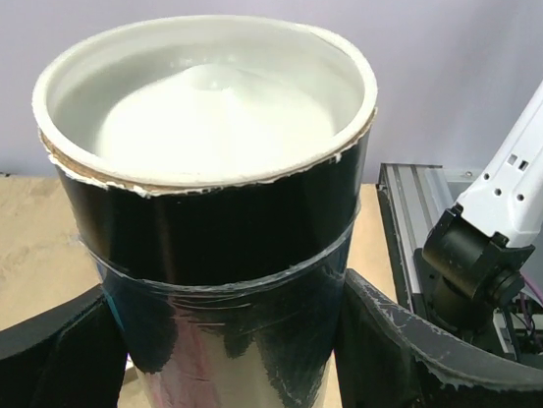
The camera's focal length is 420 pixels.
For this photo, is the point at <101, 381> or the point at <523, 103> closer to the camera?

The point at <101, 381> is in front.

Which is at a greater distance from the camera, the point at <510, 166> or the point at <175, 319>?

I'd go with the point at <510, 166>.

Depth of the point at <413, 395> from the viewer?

It's roughly 8.0 cm from the lens.

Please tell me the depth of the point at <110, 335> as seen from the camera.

About 11.5 cm from the camera.

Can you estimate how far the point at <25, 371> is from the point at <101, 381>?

~4.1 cm

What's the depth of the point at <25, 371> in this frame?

About 7.5 cm.

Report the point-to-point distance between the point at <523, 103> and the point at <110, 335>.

Close to 68.5 cm.

